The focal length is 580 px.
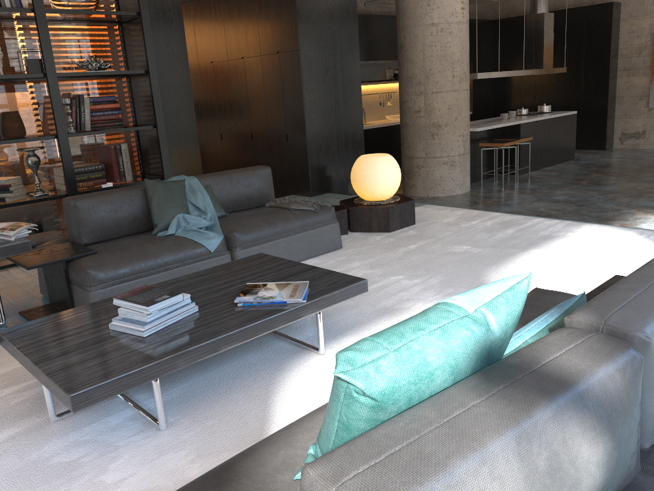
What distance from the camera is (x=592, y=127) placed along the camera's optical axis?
12.7 metres

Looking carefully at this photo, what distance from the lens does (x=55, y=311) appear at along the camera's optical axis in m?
3.73

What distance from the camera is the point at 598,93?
41.0ft

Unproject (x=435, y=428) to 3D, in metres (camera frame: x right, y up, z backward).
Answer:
(0.19, -0.32, -1.01)

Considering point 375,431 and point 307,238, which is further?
point 307,238

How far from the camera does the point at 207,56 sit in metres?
8.04

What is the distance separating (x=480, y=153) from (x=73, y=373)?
28.8 ft

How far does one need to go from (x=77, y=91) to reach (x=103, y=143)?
542 mm

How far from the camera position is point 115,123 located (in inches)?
222

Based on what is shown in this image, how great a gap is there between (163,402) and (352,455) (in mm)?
1751

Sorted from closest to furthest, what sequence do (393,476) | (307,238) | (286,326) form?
1. (393,476)
2. (286,326)
3. (307,238)

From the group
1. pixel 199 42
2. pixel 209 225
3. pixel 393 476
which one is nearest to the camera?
pixel 393 476

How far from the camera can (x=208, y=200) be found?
170 inches

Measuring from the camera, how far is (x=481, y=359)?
1.22 m

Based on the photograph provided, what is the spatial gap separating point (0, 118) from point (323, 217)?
305cm

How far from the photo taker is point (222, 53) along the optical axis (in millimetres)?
7774

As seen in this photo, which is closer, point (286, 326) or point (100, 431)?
point (100, 431)

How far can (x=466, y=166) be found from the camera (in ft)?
29.6

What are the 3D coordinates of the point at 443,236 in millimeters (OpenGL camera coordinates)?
(971, 74, -4837)

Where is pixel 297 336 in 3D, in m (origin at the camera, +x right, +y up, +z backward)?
(-0.16, -0.48, -3.08)

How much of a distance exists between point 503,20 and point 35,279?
12465mm

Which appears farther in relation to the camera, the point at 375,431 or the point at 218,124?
the point at 218,124

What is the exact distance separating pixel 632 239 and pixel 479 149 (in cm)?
571
